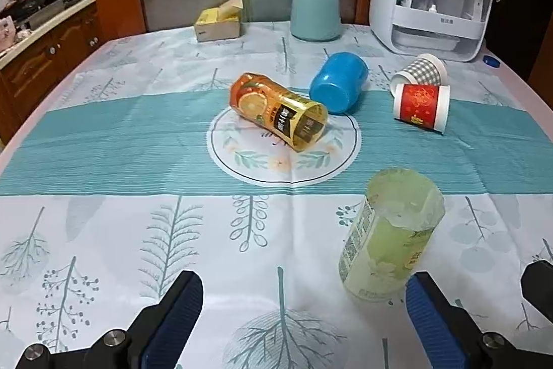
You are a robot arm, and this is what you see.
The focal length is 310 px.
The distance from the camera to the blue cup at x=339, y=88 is 39.3 centimeters.
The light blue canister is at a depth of 56.3 centimeters.
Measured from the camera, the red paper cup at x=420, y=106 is 38.3 centimeters away.
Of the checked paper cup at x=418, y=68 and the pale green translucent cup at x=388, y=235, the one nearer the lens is the pale green translucent cup.
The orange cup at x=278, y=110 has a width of 5.9 centimeters.
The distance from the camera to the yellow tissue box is 59.5 centimeters.
